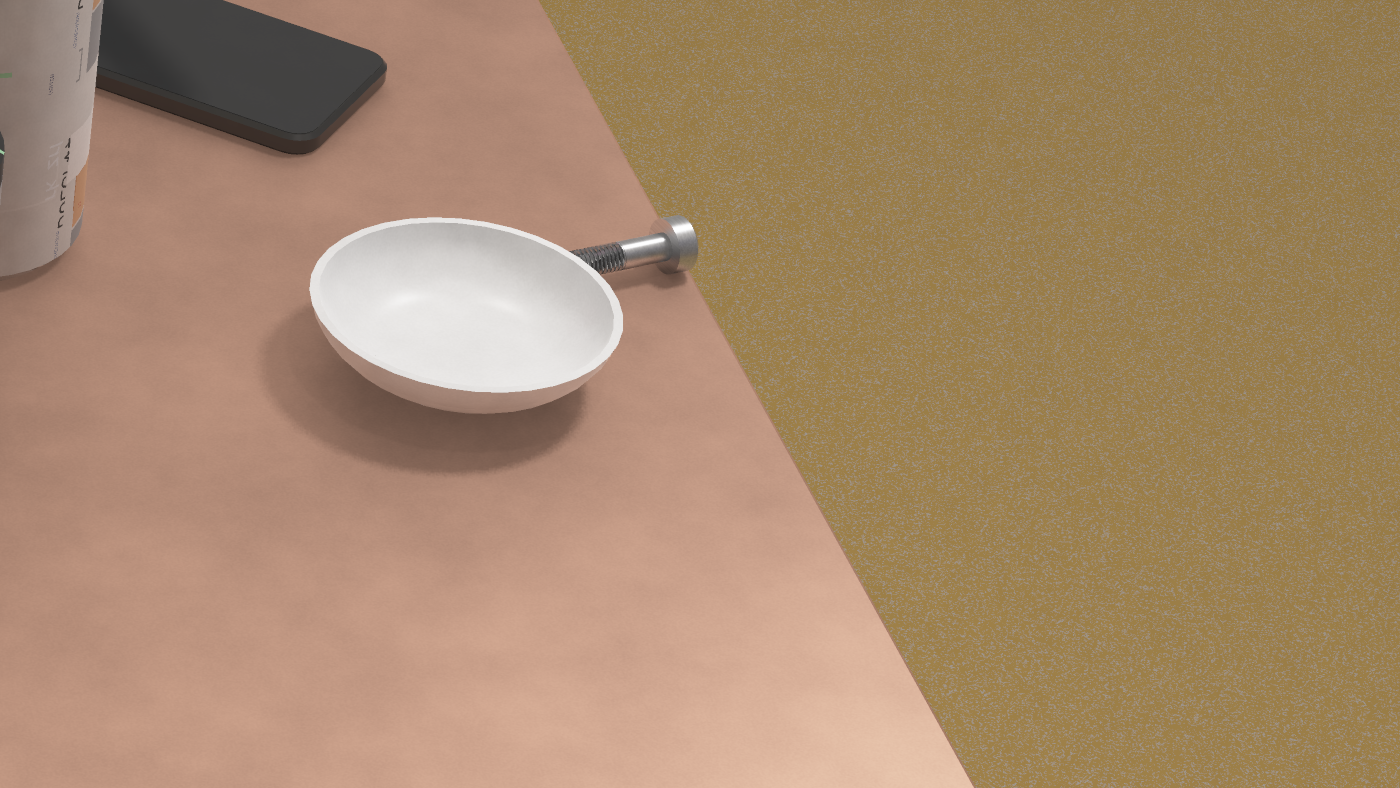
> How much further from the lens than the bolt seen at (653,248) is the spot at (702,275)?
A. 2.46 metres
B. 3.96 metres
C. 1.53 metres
C
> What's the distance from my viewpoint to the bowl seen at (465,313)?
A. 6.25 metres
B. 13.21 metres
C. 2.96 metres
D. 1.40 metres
D
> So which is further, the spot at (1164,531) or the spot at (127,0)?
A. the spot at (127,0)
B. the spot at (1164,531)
B
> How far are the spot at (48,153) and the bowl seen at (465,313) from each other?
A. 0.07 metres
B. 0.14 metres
B
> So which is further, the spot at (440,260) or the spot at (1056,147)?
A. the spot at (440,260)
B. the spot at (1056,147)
B
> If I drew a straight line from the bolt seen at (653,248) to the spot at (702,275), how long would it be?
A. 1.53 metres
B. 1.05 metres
A
